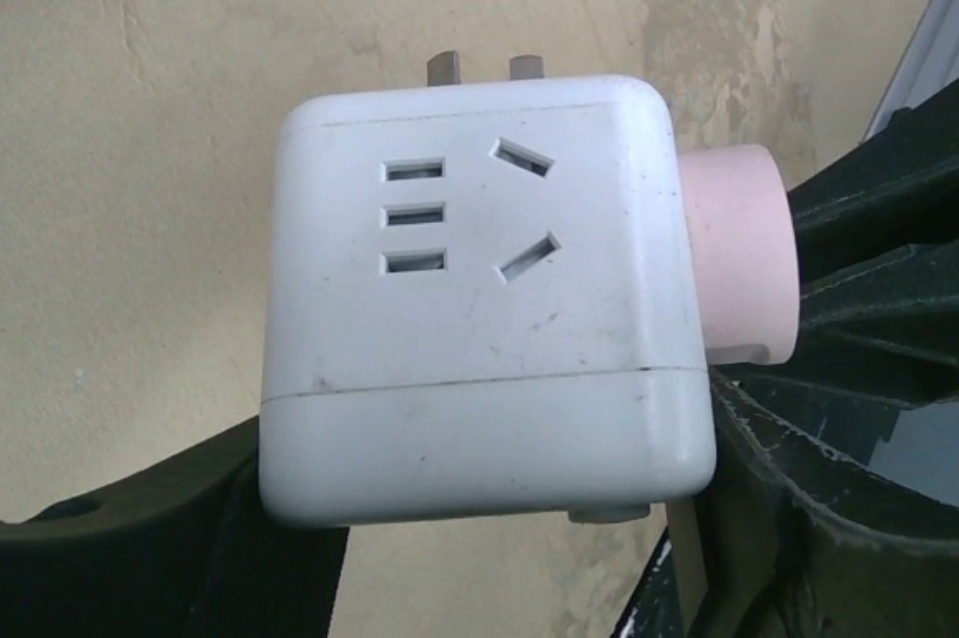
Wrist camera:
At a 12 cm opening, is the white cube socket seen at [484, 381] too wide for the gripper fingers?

no

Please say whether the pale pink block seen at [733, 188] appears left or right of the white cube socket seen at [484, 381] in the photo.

right

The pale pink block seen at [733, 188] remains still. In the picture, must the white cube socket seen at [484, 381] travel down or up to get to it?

up

